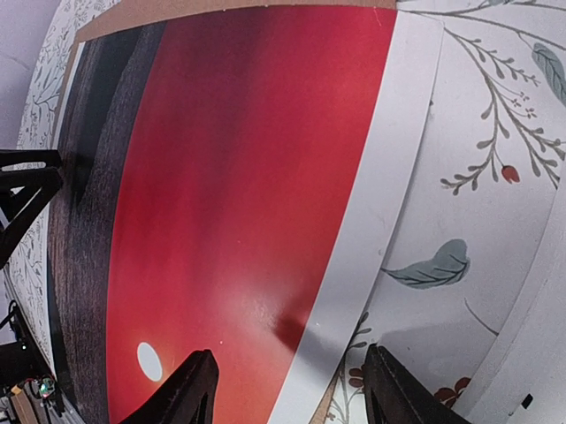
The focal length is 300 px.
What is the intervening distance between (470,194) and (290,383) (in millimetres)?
98

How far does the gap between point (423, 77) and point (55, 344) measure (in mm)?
400

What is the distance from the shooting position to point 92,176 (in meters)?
0.18

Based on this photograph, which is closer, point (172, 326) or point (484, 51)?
point (484, 51)

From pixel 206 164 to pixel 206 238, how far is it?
0.03m

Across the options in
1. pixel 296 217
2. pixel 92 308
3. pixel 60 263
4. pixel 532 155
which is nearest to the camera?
pixel 532 155

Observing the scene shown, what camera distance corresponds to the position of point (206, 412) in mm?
84

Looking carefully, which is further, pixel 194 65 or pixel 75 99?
pixel 75 99

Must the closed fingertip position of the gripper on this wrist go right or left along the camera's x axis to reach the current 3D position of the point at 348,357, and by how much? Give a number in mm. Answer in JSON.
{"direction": "right", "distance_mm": 22}

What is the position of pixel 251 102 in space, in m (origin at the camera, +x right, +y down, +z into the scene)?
(-0.013, -0.044, 0.116)

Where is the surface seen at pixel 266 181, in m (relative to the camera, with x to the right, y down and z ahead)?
(-0.007, -0.011, 0.113)

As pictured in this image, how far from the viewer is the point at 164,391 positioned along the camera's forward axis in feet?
0.21

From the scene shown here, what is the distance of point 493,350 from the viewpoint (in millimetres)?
75

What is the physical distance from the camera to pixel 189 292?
0.437 feet

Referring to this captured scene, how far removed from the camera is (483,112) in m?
0.08

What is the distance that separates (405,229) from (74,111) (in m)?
0.26

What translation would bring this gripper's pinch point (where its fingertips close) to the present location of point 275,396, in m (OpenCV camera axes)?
(-0.005, 0.027, 0.019)

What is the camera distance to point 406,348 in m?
0.09

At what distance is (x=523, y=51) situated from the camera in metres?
0.07

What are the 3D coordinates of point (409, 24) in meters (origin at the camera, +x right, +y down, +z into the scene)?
(0.044, -0.066, 0.086)

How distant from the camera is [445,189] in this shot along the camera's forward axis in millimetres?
84

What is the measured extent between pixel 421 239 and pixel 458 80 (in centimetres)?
5.3

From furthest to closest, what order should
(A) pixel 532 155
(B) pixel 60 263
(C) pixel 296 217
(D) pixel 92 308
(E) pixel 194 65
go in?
(B) pixel 60 263 → (D) pixel 92 308 → (E) pixel 194 65 → (C) pixel 296 217 → (A) pixel 532 155

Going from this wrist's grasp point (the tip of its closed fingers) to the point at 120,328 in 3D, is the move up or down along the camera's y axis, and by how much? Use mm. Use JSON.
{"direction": "down", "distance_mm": 25}

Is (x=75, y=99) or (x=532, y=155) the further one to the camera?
(x=75, y=99)

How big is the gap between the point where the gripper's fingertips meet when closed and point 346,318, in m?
0.03

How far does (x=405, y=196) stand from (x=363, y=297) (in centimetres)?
3.6
